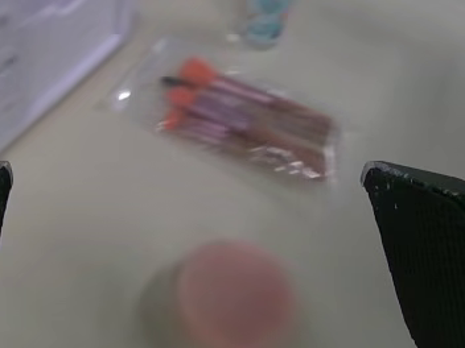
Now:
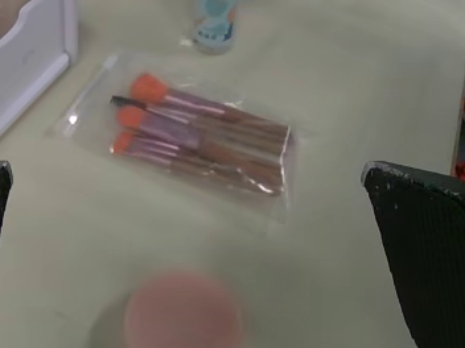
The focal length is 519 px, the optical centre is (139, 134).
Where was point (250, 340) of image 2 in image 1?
[299, 314]
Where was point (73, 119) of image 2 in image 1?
[123, 95]
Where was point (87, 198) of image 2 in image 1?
[137, 170]
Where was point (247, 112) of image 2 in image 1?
[293, 102]
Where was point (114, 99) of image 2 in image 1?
[164, 79]
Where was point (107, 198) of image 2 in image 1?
[157, 171]
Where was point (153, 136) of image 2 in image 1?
[202, 117]
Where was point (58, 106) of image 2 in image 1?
[109, 82]
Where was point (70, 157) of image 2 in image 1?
[120, 131]
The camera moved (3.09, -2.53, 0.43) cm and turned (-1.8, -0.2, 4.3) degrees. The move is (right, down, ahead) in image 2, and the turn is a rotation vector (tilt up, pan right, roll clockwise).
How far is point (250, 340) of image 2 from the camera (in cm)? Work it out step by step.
In image 1: (299, 314)
Lens distortion: small
Corrected for the turn = (299, 314) rotated by (1.8, 0.2, -4.3) degrees = (312, 284)
Disparity in x = 312 − 250 = 62 px
Pixels from centre = 312 − 139 = 173 px
Depth = (focal length × move right − pixels from centre × move ahead) ÷ disparity = (519 × 3.09 − 173 × 0.43) ÷ 62 = (1603.71 − 74.39) ÷ 62 = 1529.32 ÷ 62 = 24.7 cm
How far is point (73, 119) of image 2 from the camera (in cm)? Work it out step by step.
In image 1: (123, 95)
Lens distortion: small
Corrected for the turn = (123, 95) rotated by (1.8, 0.2, -4.3) degrees = (121, 80)
Disparity in x = 121 − 73 = 48 px
Pixels from centre = 121 − 139 = -18 px
Depth = (focal length × move right − pixels from centre × move ahead) ÷ disparity = (519 × 3.09 − (-18) × 0.43) ÷ 48 = (1603.71 − (-7.74)) ÷ 48 = 1611.45 ÷ 48 = 33.6 cm
